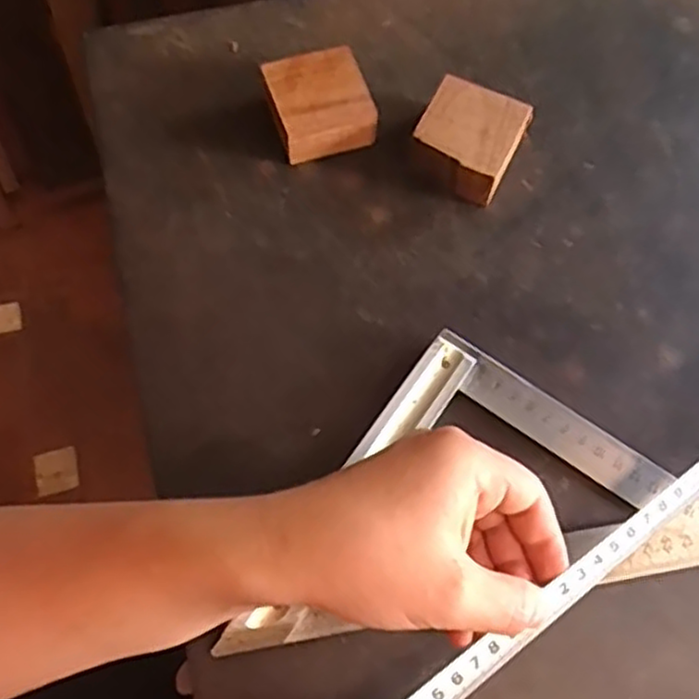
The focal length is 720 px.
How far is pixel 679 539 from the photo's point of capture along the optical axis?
34.9cm

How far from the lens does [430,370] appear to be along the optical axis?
367mm

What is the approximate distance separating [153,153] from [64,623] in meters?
0.26

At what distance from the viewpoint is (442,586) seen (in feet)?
0.87

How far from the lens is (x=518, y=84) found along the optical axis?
46.3cm

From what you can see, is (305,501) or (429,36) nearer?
(305,501)

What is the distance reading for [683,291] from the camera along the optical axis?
0.40m

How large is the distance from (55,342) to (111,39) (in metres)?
0.96

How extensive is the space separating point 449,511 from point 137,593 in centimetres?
12.8

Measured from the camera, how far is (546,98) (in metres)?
0.46

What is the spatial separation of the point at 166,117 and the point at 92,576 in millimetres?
275

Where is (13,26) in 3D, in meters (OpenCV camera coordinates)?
(-0.560, -0.539, 1.208)

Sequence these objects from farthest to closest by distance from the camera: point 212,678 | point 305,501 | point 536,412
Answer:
point 536,412
point 212,678
point 305,501

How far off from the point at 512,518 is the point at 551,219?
19.1cm

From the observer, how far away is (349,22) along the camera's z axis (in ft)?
1.58

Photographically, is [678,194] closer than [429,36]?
Yes

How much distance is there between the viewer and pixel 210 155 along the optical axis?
16.89 inches

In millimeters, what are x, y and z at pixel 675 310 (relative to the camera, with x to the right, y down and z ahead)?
(181, -22, 399)

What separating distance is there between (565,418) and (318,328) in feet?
0.45

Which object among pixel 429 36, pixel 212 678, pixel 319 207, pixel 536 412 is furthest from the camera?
pixel 429 36

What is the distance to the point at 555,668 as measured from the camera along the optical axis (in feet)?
1.08

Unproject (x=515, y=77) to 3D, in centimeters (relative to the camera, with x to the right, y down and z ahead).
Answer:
(10.7, -17.6, 46.5)

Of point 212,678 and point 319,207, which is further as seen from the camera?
point 319,207
